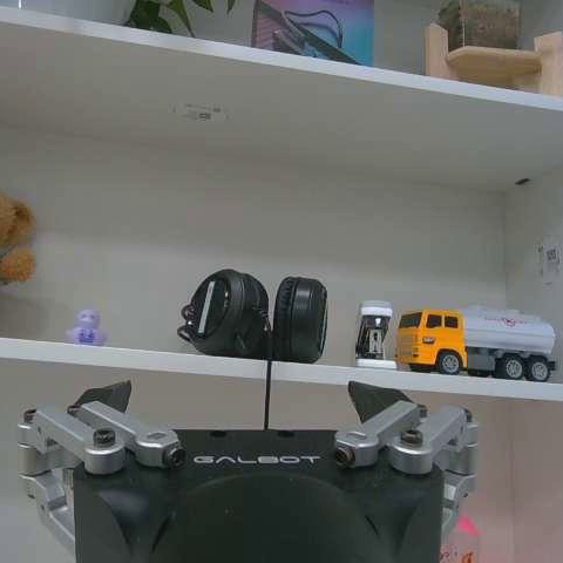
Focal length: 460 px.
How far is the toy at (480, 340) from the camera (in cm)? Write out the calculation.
Real size ≈ 20.2 cm
Edges: (398, 334), (552, 347)
Size in the image = √((552 − 398)² + (347 − 334)²) = 155 px
Distance from the camera = focal length × real size / size in the image = 460 × 20.2 / 155 = 59.9 cm
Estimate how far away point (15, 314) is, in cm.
65.9
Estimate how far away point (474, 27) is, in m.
0.65
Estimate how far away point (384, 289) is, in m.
0.74
